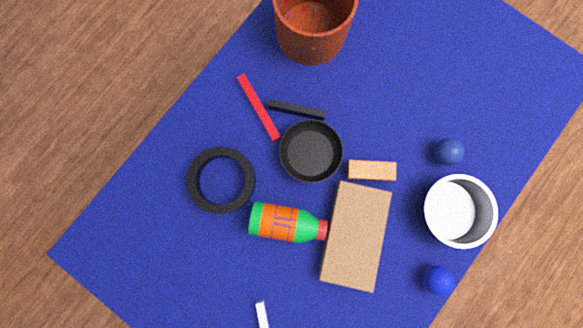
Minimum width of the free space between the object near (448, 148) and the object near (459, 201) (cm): 2
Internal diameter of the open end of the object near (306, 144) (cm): 10
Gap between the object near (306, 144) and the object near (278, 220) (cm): 4
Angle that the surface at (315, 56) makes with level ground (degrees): 88
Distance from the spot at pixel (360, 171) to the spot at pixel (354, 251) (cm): 12
